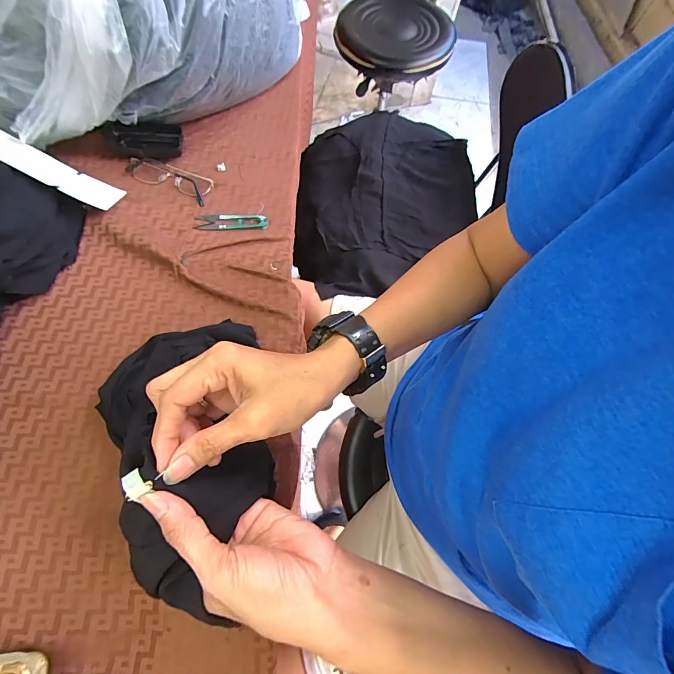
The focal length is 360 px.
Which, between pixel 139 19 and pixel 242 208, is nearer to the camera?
pixel 139 19

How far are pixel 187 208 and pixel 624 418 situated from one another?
1.728 feet

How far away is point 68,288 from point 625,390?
1.839 ft

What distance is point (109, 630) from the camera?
1.046ft

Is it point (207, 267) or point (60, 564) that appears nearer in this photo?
point (60, 564)

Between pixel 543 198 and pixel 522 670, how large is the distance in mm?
317

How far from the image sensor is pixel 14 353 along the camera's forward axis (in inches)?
15.93

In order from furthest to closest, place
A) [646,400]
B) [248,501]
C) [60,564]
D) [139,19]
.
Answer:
[139,19] > [60,564] > [248,501] > [646,400]

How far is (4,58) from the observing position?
1.263 feet

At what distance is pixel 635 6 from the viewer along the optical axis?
1545 mm

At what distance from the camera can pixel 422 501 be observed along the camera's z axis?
0.41m

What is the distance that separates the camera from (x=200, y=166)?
531mm

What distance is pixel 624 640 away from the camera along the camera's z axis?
181mm

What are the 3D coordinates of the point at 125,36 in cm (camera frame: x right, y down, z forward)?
(-22.9, -32.4, 37.2)

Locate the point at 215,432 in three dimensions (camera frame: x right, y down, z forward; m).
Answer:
(-0.079, 0.062, 0.229)

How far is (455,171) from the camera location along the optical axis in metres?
0.69

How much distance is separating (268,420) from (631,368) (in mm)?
205

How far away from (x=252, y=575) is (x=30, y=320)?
42.8 cm

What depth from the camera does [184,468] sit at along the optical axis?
224 mm

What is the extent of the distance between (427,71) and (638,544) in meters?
1.09

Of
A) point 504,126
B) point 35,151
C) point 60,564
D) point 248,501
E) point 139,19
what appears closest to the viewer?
point 248,501

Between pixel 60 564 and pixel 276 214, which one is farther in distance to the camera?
pixel 276 214

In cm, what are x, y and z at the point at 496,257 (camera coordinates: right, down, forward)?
(14.1, -7.1, 32.8)
